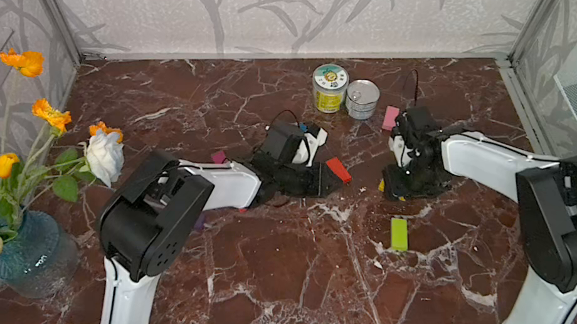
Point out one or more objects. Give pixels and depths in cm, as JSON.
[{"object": "yellow green labelled tin can", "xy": [329, 79], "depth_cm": 107.2}, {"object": "flower bouquet in glass vase", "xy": [24, 253], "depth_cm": 78.9}, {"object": "silver tin can", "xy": [362, 94], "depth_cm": 107.7}]
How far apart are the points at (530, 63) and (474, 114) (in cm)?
26.5
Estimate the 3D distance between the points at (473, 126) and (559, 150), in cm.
21.6
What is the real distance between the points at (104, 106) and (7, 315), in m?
0.48
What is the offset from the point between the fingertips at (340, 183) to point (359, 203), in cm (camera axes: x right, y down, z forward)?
4.2, 4.4, 2.0
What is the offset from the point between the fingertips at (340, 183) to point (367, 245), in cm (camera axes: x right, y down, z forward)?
4.8, 11.4, -3.9
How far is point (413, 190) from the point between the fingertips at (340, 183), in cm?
15.0
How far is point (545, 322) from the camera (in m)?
0.57
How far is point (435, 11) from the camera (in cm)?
118.1
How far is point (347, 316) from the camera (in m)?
0.82
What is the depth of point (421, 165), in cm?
75.5
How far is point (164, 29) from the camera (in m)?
1.21
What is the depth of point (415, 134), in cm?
79.7
